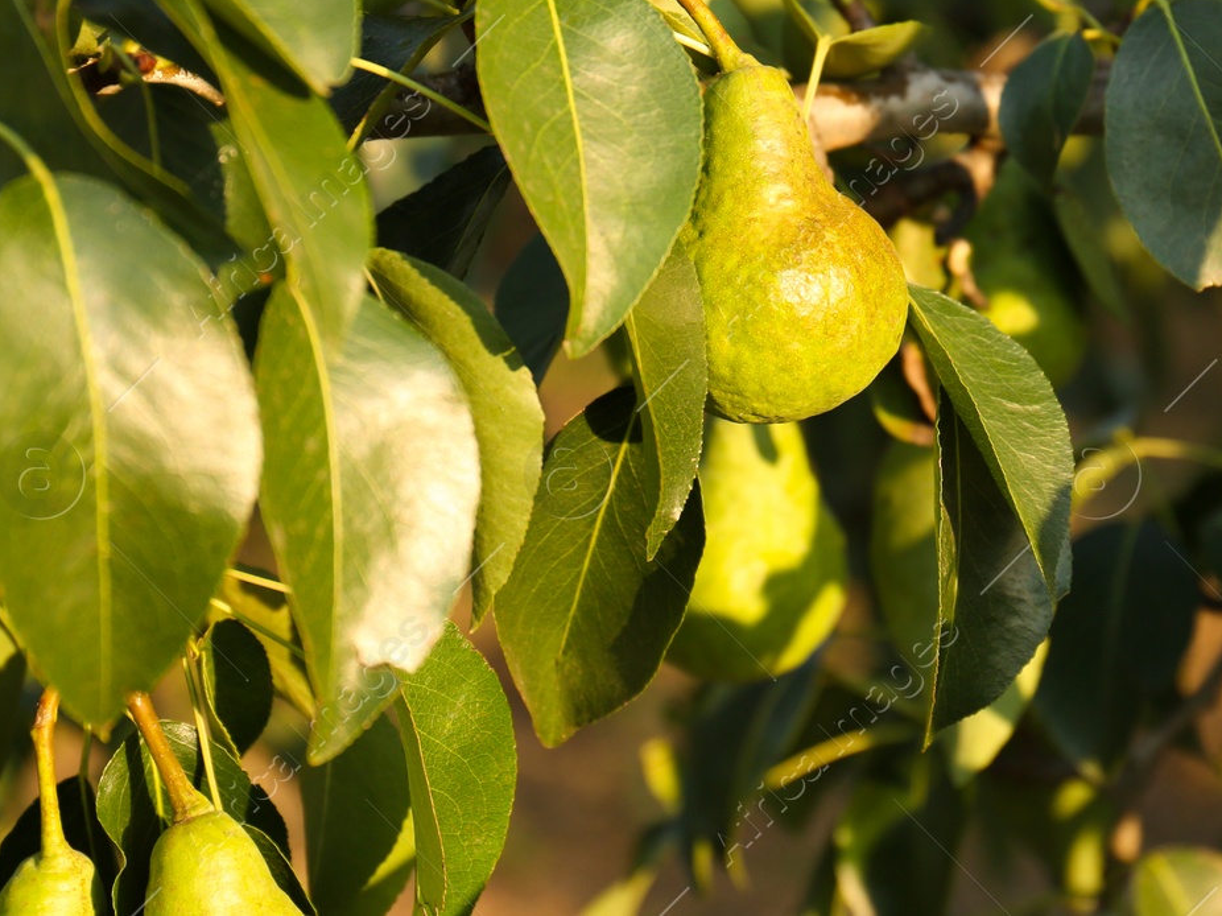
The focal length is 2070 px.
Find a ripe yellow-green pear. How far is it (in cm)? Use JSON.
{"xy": [783, 258], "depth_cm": 35.8}
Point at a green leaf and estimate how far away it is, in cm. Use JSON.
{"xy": [96, 436], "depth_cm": 28.1}
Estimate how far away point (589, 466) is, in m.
0.372
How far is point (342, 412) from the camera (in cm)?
30.3
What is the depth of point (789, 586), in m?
0.498
